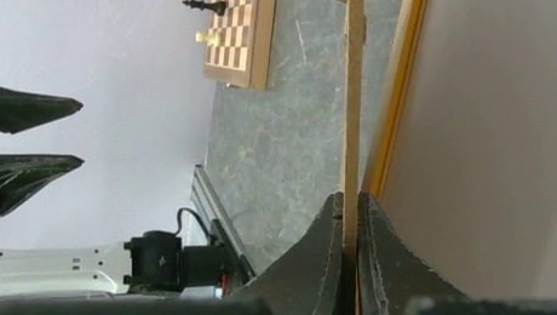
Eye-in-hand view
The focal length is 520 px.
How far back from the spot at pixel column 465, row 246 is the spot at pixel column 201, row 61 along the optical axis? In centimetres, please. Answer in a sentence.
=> The spot at pixel column 201, row 61 is 70.1 cm farther back.
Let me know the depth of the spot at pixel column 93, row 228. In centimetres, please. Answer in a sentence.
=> It's about 108.6 cm away.
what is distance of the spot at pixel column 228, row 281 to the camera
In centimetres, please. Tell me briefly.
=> Close to 80.6 cm.
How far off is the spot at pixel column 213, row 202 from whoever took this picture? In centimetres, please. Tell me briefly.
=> 92.6 cm.
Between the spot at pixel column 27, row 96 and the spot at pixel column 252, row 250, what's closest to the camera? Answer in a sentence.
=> The spot at pixel column 27, row 96 is closer.
